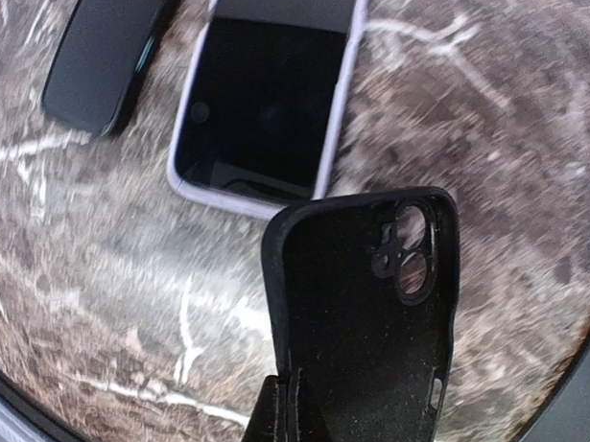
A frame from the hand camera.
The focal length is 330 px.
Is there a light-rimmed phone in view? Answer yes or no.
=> yes
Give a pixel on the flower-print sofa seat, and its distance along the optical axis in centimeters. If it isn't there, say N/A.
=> N/A
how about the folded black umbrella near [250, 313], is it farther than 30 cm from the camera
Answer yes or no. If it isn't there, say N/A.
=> N/A
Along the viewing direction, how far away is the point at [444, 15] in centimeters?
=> 13.6 cm
